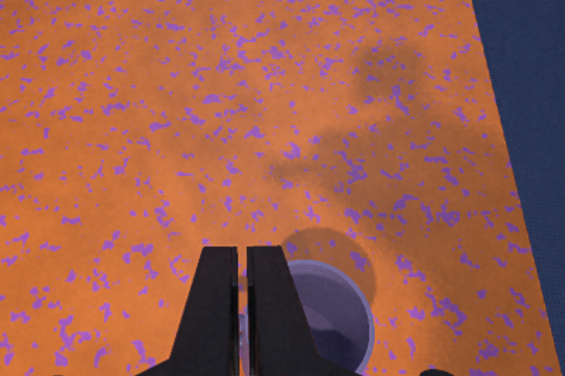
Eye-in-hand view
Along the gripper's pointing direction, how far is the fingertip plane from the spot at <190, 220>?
313mm.
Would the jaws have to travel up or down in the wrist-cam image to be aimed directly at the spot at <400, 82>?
Up.
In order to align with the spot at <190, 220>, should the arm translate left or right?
Left.
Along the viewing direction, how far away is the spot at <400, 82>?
522mm.
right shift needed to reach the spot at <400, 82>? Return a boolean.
True
